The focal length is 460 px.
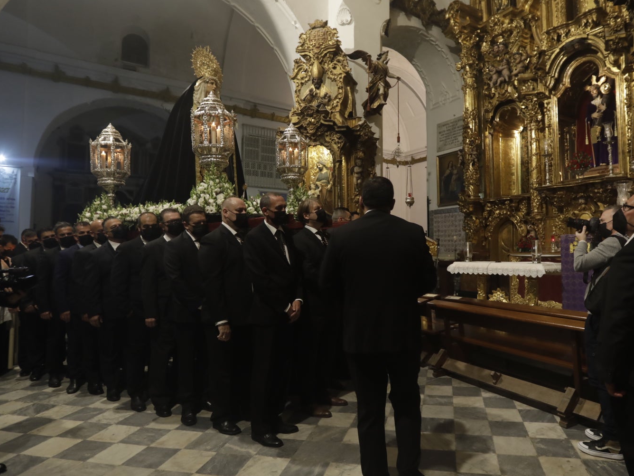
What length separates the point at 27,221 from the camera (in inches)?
498

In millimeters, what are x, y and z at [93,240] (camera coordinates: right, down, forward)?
(-2479, 25, 5477)

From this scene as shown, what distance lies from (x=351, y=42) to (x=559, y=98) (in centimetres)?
411

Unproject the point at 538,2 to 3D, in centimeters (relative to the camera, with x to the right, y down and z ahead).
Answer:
(450, -478, 875)

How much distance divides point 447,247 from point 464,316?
6834 mm

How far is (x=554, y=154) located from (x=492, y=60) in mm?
2601

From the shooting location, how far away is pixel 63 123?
1565cm

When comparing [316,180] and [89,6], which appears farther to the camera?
[89,6]

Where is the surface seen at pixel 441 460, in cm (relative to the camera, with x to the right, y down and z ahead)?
(84, 150, 302)

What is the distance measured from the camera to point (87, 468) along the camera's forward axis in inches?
126

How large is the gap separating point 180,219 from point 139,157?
560 inches

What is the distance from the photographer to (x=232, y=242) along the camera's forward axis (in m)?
3.74

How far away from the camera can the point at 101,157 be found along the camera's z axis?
714 cm

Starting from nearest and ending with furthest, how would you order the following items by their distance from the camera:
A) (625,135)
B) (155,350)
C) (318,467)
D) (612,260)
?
1. (612,260)
2. (318,467)
3. (155,350)
4. (625,135)

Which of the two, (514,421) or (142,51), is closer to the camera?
(514,421)

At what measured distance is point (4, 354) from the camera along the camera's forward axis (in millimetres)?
5966

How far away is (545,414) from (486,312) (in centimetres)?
118

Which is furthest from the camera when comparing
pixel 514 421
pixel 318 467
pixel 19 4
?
pixel 19 4

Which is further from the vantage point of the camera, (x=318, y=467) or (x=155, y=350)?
(x=155, y=350)

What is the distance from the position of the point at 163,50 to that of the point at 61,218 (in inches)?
264

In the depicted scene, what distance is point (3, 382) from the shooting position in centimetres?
566

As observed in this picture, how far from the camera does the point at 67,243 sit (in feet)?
19.3

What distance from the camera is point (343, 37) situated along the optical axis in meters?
8.72
